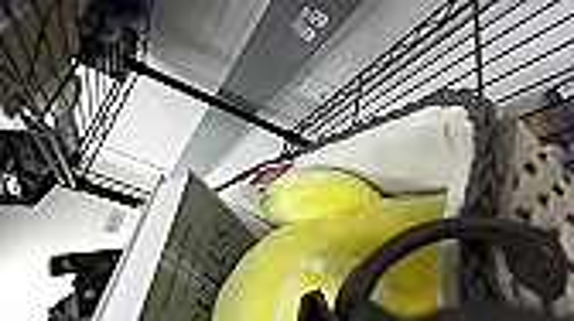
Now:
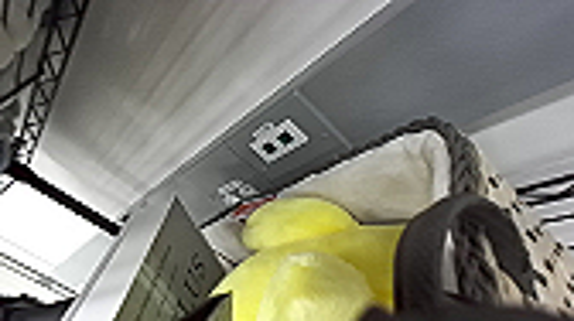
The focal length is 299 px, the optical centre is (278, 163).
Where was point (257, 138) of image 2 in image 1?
out of view
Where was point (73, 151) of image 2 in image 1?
[170, 43]
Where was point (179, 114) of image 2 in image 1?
out of view
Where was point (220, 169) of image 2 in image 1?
[290, 0]
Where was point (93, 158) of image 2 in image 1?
[187, 43]
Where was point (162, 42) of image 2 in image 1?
out of view
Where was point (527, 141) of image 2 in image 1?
out of view
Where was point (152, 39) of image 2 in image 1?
out of view
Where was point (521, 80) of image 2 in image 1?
out of view
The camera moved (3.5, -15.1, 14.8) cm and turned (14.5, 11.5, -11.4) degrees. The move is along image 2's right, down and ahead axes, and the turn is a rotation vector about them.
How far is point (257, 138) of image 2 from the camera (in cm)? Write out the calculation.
In image 1: out of view, so can't triangulate
Estimated depth ≈ 34.0 cm
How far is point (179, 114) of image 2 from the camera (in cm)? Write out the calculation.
In image 1: out of view, so can't triangulate
Estimated depth ≈ 42.1 cm
